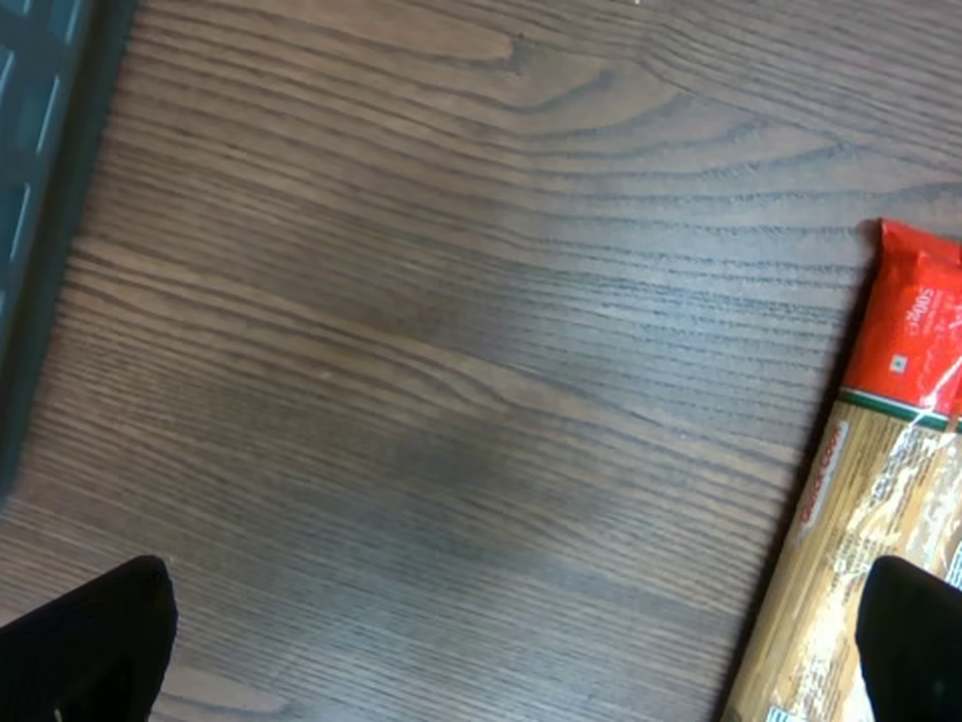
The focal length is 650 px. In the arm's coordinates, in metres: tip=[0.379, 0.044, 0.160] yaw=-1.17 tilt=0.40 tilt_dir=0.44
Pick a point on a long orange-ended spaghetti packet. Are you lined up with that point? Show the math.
Long orange-ended spaghetti packet: at (958, 418)
Going straight down, the gripper lands at: (508, 423)
Offset right in the picture ≈ 0.157 m
Offset up in the picture ≈ 0.009 m
Picture right, in the arm's axes = (cos(yaw), sin(yaw)) = (cos(-1.17), sin(-1.17)) = (0.390, -0.921)
Picture up, in the arm's axes = (-sin(yaw), cos(yaw)) = (0.921, 0.390)
Move = offset right * picture right + offset up * picture up = 0.157 * (0.390, -0.921) + 0.009 * (0.921, 0.390) = (0.070, -0.141) m
New position = tip + move = (0.379, 0.044) + (0.070, -0.141) = (0.449, -0.097) m
Distance to move = sqrt(0.070^2 + (-0.141)^2) = 0.157 m
Lined up (within 0.02 m)? 0.157 >= 0.02, so no
